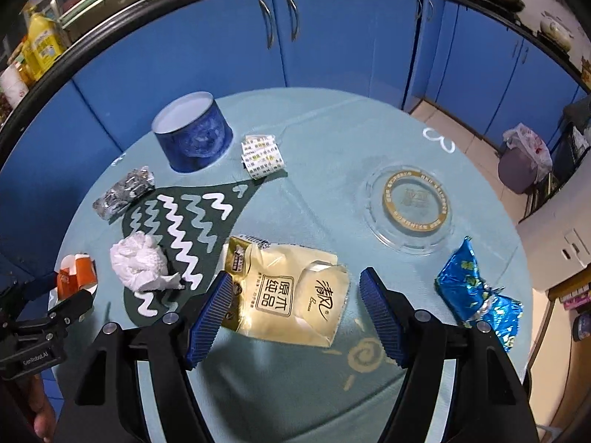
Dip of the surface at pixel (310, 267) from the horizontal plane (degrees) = 22
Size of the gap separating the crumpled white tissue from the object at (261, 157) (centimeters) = 9.3
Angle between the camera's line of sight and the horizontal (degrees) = 61
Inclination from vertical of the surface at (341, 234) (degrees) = 90
